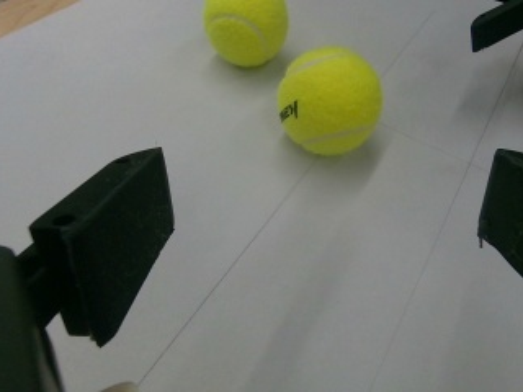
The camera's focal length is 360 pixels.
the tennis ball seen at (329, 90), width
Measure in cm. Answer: ~6.2 centimeters
